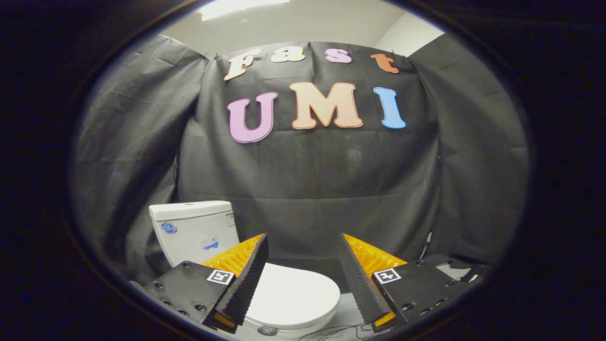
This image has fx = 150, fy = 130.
Can you tell how far the spot at column 278, row 127 is from the camera? Use cm. Leave out the unit.
68.5
Distance of the spot at column 293, row 130 from the lens? Use cm. Leave out the unit.
68.6
How far away from the viewer does the spot at column 188, row 150 sit? Use cm. Leave out the unit.
68.4
is the camera less than 30 centimetres away from the spot at column 416, row 240
nope
How far back from the lens is the spot at column 261, row 124? Use cm. Leave out the unit.
68.8
distance camera the spot at column 423, row 114
Use cm. Leave out the unit.
68.4
If I'm looking through this camera, how far away is the spot at column 378, row 215? Use cm. Leave out the unit.
69.7
